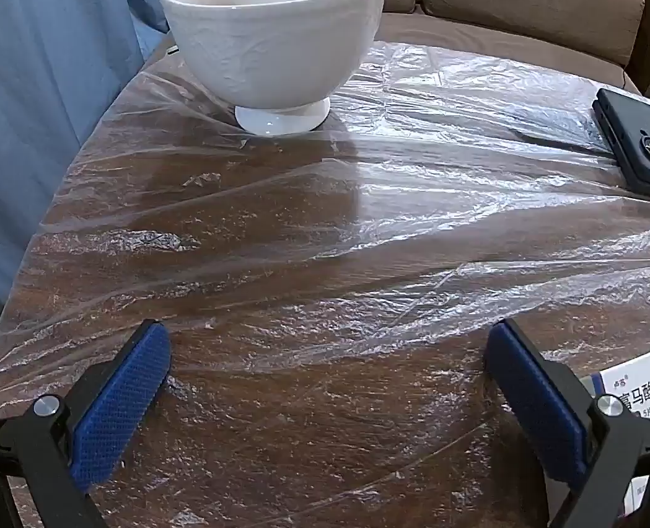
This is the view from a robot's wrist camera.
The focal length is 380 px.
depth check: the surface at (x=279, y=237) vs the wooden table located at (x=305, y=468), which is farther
The surface at (x=279, y=237)
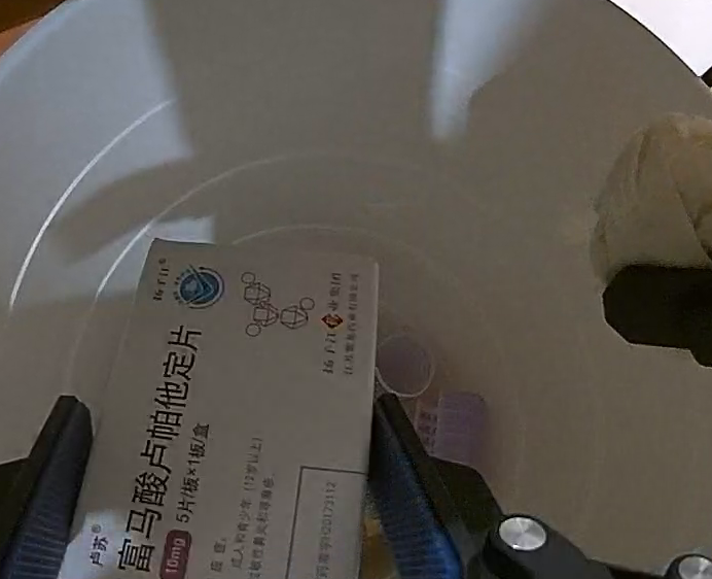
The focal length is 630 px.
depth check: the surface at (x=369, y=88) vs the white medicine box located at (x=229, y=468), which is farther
The surface at (x=369, y=88)
